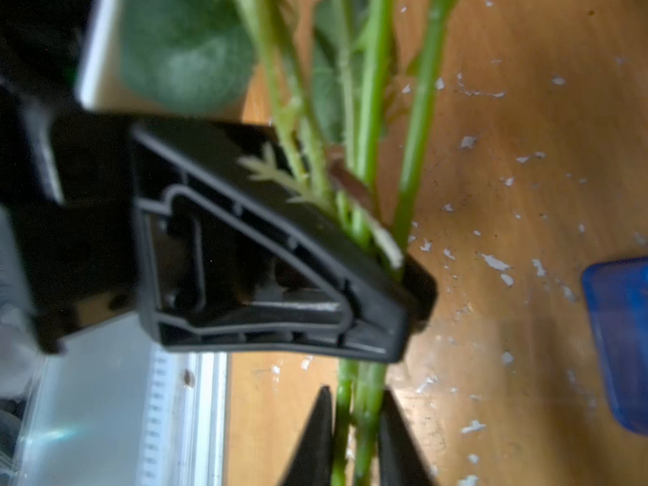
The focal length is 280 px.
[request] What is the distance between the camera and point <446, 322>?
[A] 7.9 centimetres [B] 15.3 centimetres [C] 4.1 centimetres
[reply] B
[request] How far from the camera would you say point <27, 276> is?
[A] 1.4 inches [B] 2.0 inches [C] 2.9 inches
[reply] C
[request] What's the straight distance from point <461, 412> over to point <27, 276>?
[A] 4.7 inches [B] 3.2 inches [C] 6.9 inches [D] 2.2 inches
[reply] C
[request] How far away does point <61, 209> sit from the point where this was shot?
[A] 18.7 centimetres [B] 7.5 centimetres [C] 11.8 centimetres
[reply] B
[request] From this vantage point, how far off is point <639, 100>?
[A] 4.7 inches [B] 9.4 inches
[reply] A
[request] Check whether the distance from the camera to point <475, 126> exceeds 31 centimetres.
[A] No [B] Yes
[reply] A
